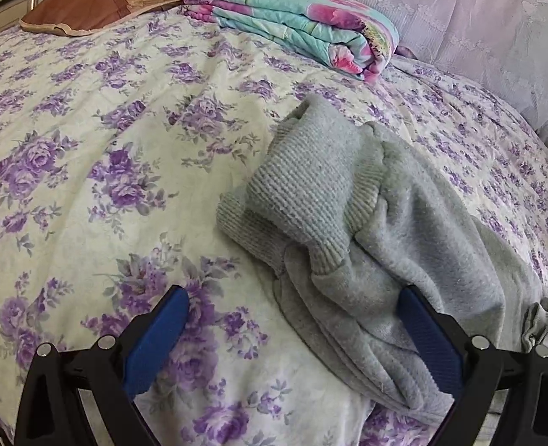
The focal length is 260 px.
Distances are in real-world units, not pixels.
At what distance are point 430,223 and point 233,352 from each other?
102 millimetres

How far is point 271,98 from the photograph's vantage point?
247 mm

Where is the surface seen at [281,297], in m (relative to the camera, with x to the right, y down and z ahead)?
(0.003, 0.036, 0.121)

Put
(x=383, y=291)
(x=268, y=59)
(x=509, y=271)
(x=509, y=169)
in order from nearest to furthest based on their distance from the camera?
(x=383, y=291) → (x=509, y=271) → (x=268, y=59) → (x=509, y=169)

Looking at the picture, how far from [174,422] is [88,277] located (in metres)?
0.074

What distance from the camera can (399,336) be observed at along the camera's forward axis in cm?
9.7

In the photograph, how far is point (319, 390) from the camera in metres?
0.101

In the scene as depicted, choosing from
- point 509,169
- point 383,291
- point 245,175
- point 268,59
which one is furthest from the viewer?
point 509,169

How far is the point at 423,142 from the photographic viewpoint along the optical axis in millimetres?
338

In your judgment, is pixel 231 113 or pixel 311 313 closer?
pixel 311 313

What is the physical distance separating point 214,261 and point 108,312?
5.9cm

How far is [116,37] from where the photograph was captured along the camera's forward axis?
0.836ft

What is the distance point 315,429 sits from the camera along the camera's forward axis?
9.0 cm

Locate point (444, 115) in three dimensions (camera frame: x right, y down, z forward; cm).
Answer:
(43.8, -27.7, 52.0)

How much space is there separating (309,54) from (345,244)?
1.383 ft

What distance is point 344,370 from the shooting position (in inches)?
4.16

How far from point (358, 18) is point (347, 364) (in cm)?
47.3

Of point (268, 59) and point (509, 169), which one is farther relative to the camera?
point (509, 169)

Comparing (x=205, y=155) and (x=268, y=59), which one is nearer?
(x=205, y=155)

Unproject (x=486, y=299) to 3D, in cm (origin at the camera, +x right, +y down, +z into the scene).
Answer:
(10.9, 4.1, 9.6)

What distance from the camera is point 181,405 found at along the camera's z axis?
8.0 cm

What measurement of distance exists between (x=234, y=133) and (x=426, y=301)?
17.1cm

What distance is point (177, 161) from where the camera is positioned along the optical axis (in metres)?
0.159
